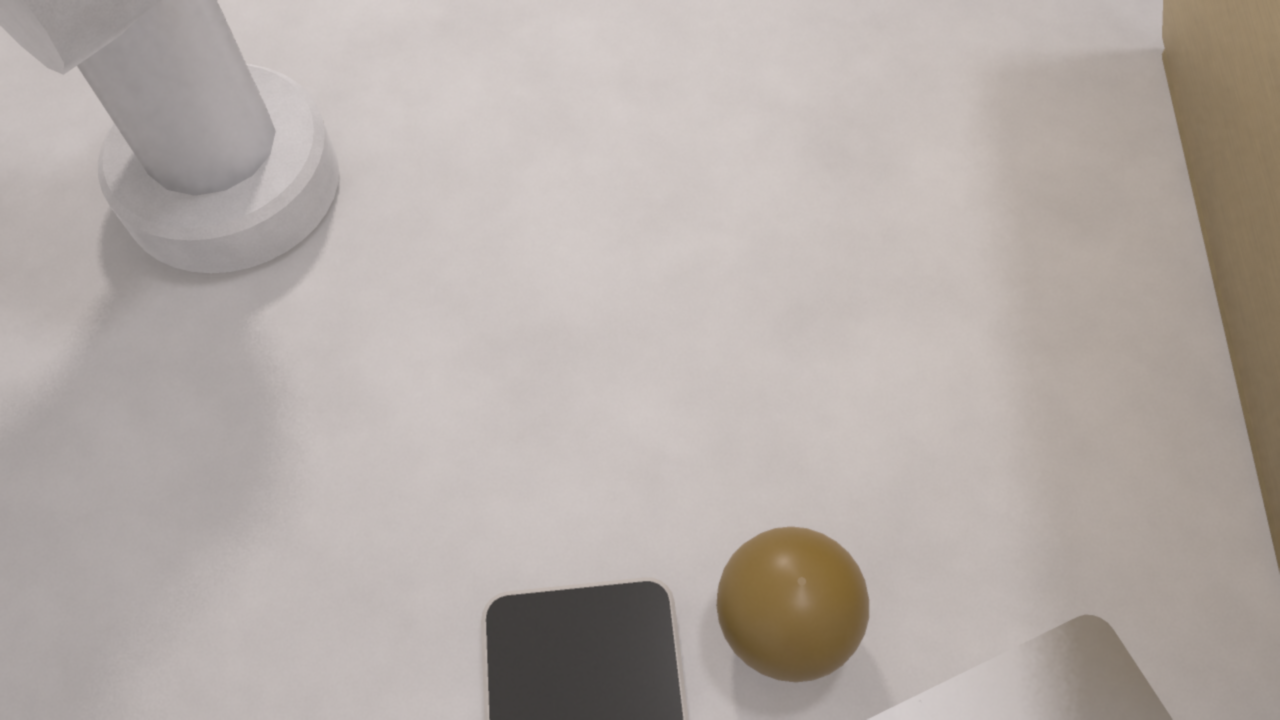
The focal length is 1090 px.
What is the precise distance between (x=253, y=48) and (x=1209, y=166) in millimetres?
474

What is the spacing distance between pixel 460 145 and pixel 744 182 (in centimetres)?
14.4

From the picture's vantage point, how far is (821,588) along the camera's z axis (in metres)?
0.381

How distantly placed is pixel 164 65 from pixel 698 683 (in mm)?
317

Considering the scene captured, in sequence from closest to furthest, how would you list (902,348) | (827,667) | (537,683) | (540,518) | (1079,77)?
(827,667) → (537,683) → (540,518) → (902,348) → (1079,77)

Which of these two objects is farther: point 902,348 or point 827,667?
point 902,348

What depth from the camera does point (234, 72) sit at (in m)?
0.456

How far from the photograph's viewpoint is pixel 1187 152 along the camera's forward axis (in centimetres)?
53.4

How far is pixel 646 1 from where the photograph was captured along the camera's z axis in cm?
59.2

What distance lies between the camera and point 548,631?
1.385ft

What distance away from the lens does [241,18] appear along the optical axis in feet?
1.929

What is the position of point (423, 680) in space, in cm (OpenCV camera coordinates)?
(-8.4, 12.5, 42.2)

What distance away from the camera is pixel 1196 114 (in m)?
0.493

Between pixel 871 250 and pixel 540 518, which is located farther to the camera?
pixel 871 250

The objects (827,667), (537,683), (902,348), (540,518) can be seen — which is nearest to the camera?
(827,667)

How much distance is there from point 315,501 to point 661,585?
0.150 m

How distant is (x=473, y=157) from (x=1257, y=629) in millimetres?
404

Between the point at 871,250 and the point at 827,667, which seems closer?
the point at 827,667

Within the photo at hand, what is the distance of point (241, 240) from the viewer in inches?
19.29

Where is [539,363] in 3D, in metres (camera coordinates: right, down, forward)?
(-0.045, 0.002, 0.487)

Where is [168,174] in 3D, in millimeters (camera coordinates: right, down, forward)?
(-208, -82, 478)

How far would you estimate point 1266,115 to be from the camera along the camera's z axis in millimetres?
357
